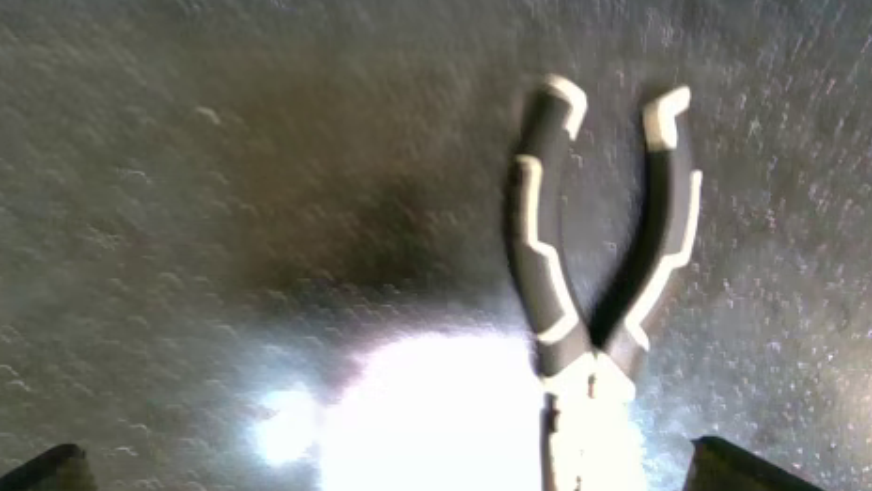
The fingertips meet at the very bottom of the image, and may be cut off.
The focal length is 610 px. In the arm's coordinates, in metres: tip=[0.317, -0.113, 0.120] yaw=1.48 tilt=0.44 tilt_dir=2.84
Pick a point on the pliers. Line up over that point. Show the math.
Pliers: pixel (551, 290)
Spot straight below the gripper: (365, 353)
Offset right in the image: about 0.061 m
Offset up in the image: about 0.022 m
Image right, in the arm's axes = (cos(yaw), sin(yaw)) = (cos(1.48), sin(1.48)) = (0.091, 0.996)
Image up, in the arm's axes = (-sin(yaw), cos(yaw)) = (-0.996, 0.091)
Move = offset right * image right + offset up * image up = 0.061 * (0.091, 0.996) + 0.022 * (-0.996, 0.091) = (-0.016, 0.063) m
Goal = tip + move = (0.317, -0.113) + (-0.016, 0.063) = (0.301, -0.050) m
Distance to move = sqrt((-0.016)^2 + 0.063^2) = 0.065 m
Already lined up (within 0.02 m)? 0.065 >= 0.02, so no
